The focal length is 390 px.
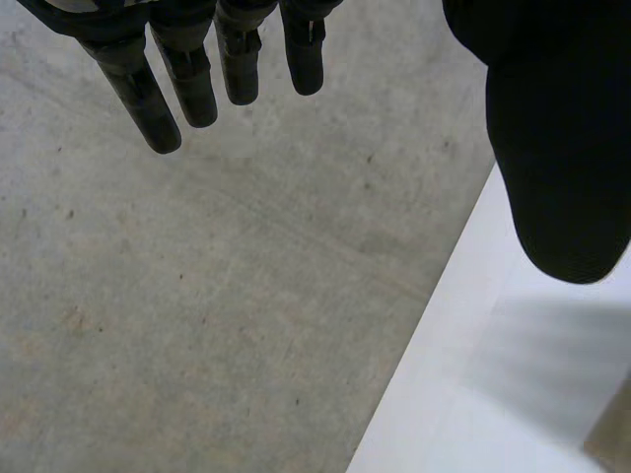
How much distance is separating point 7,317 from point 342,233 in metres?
0.454

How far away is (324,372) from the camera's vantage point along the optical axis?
52.5 centimetres

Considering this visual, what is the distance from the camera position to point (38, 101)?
1.741 feet

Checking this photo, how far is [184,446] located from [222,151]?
0.400 m

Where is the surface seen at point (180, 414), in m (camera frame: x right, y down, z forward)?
(-0.178, 0.229, 0.504)

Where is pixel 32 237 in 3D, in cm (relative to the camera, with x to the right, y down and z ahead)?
(-37.9, -0.3, 51.1)

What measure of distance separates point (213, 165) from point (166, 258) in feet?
0.475

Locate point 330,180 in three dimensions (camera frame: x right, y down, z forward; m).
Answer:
(0.020, -0.084, 0.554)

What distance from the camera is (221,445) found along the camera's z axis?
504 mm

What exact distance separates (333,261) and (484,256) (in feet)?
0.644

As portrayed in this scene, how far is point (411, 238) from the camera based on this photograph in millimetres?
554

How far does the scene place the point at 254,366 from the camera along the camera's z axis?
51.8cm

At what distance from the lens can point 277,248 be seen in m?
0.537

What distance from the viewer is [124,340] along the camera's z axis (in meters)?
0.507

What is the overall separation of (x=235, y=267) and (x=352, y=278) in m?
0.163

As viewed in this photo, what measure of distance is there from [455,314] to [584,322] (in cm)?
19.1

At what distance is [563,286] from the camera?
285 millimetres

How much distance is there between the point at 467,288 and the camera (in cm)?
44.2
